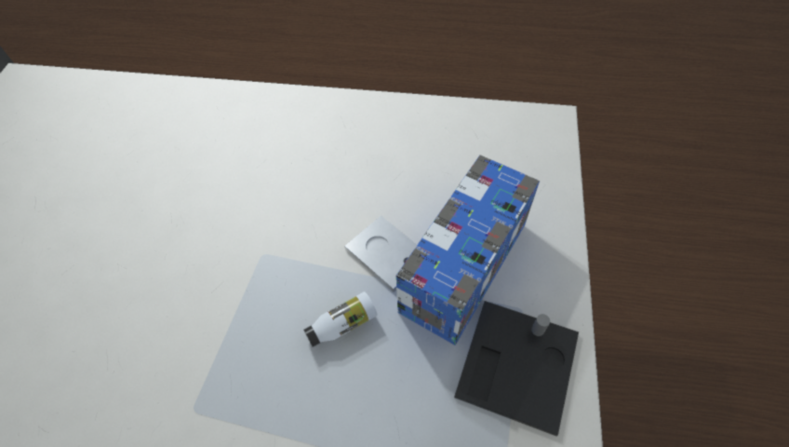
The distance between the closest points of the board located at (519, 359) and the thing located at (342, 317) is 14.7 cm.
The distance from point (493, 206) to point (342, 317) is 27.7 cm.
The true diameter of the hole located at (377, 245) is 3.9 cm.
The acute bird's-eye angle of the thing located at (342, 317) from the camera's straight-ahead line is 61°.
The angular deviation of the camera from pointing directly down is 33°.
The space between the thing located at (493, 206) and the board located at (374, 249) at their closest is 0.6 cm.
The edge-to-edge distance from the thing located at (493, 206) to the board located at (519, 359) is 0.5 cm.
